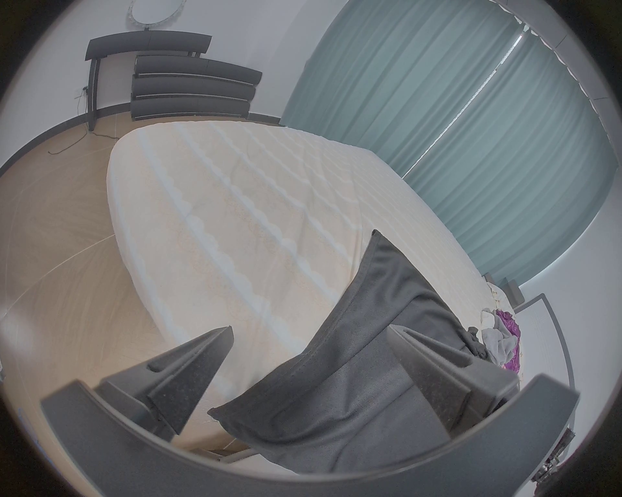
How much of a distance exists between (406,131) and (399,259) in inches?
58.87

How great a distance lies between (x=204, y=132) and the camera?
0.26 meters

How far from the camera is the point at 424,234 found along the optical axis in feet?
1.82

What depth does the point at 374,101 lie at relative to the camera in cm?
117.1

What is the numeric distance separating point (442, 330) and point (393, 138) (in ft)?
5.22

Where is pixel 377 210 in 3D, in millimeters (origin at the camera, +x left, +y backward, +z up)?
(-179, -425, 103)

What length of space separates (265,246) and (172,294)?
0.361 ft

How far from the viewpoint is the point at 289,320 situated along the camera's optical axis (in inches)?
6.24

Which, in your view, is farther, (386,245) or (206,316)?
(386,245)

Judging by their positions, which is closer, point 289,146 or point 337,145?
point 289,146

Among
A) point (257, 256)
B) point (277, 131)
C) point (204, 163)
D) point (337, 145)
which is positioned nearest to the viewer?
point (257, 256)

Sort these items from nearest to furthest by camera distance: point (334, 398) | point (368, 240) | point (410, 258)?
1. point (334, 398)
2. point (368, 240)
3. point (410, 258)

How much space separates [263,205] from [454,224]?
67.97 inches

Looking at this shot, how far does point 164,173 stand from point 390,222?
0.49m

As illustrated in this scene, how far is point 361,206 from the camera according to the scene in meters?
0.39

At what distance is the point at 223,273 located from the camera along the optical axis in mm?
153

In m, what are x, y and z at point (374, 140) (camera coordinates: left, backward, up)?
(-0.601, -1.350, 1.017)

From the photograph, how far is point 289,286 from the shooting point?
7.06 inches

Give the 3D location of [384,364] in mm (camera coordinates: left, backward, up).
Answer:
(-90, -169, -141)

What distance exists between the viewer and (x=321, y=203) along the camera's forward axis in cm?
30.4

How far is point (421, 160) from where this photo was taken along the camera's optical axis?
1192mm

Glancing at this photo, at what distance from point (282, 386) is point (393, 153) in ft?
5.68

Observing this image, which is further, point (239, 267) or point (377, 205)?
point (377, 205)
